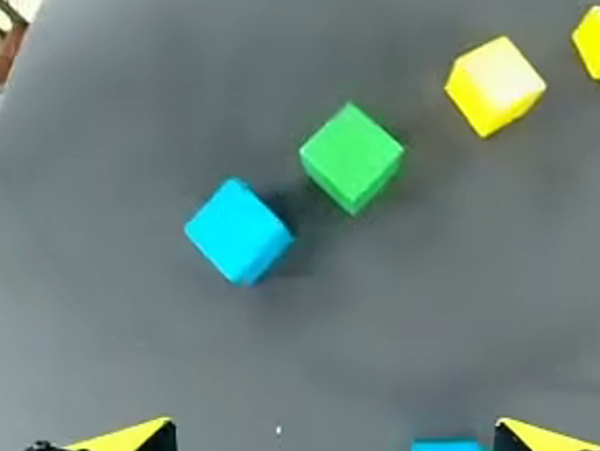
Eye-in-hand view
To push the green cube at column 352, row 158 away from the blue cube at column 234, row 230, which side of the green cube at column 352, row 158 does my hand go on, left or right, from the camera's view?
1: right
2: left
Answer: 2
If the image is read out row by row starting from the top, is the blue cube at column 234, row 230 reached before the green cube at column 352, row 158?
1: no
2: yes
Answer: 1
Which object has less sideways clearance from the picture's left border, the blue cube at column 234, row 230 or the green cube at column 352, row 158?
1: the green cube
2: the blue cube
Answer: 2
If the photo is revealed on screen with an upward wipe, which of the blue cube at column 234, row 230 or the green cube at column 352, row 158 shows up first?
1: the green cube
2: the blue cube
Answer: 2
